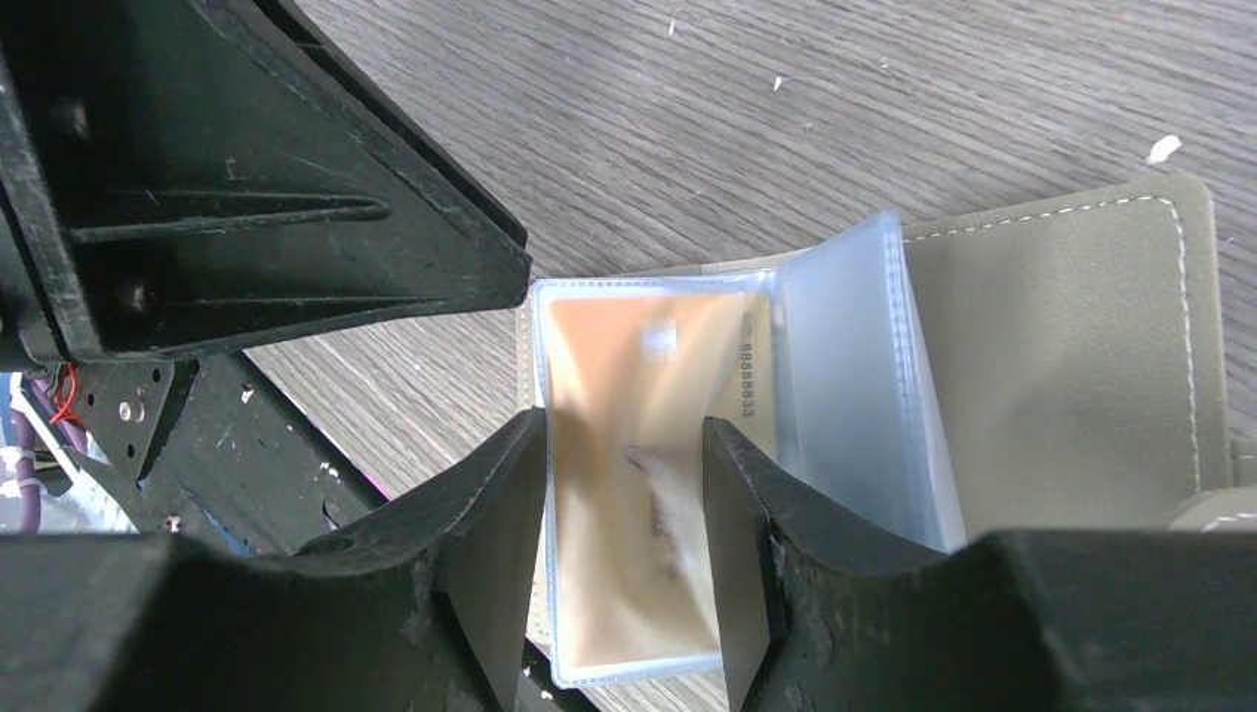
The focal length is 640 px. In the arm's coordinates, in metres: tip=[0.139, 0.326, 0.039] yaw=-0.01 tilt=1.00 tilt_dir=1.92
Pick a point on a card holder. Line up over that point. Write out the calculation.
Card holder: at (1068, 341)
Spot straight below the gripper: (622, 430)
Error right in the picture: about 0.091 m
Error up in the picture: about 0.020 m
Picture right, in the arm's axes = (cos(yaw), sin(yaw)) = (cos(-0.01), sin(-0.01)) = (1.000, -0.010)
Picture up, in the arm's axes = (-sin(yaw), cos(yaw)) = (0.010, 1.000)
Move = error right * picture right + error up * picture up = 0.091 * (1.000, -0.010) + 0.020 * (0.010, 1.000) = (0.091, 0.019) m
Target = tip + move = (0.139, 0.326) + (0.091, 0.019) = (0.230, 0.345) m
Distance to move = sqrt(0.091^2 + 0.019^2) = 0.093 m
Already lined up (within 0.02 m)? 0.093 >= 0.02, so no
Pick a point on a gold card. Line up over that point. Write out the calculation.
Gold card: at (638, 358)
Spot straight below the gripper: (622, 430)
Error right in the picture: about 0.003 m
Error up in the picture: about 0.017 m
Picture right, in the arm's axes = (cos(yaw), sin(yaw)) = (cos(-0.01), sin(-0.01)) = (1.000, -0.010)
Picture up, in the arm's axes = (-sin(yaw), cos(yaw)) = (0.010, 1.000)
Move = error right * picture right + error up * picture up = 0.003 * (1.000, -0.010) + 0.017 * (0.010, 1.000) = (0.003, 0.017) m
Target = tip + move = (0.139, 0.326) + (0.003, 0.017) = (0.142, 0.343) m
Distance to move = sqrt(0.003^2 + 0.017^2) = 0.017 m
Already lined up (within 0.02 m)? 0.017 < 0.02, so yes
